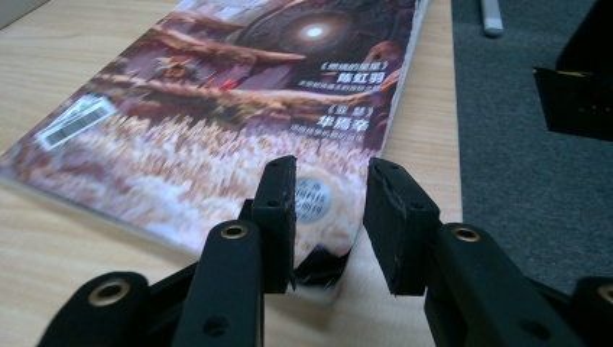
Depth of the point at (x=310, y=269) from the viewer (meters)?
About 0.108 m.

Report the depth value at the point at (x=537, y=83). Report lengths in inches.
About 43.2 in.

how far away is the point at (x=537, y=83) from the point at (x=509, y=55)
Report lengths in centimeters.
About 16.5 cm.

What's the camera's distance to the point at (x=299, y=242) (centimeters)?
About 12.1 cm.

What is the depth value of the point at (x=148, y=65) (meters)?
About 0.202 m.

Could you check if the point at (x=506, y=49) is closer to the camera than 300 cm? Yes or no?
Yes.

